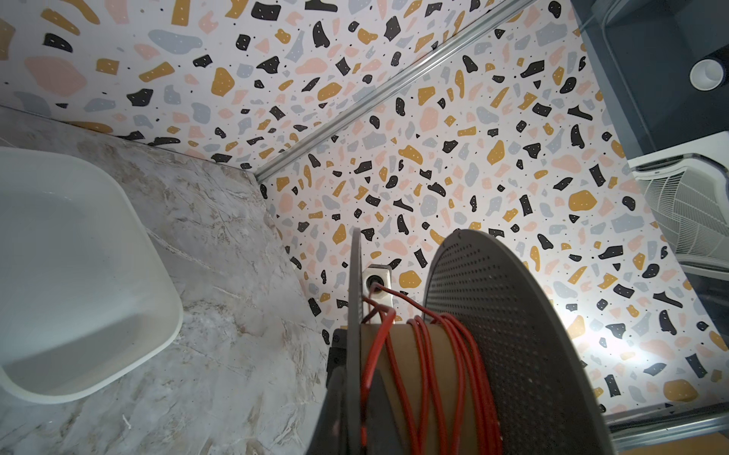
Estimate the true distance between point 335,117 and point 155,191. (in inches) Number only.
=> 19.3
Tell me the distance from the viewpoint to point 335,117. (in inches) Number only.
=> 29.8
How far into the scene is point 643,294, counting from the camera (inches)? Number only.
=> 26.2
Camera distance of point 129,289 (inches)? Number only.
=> 14.0
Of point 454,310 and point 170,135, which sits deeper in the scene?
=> point 170,135
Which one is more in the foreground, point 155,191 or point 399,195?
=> point 155,191
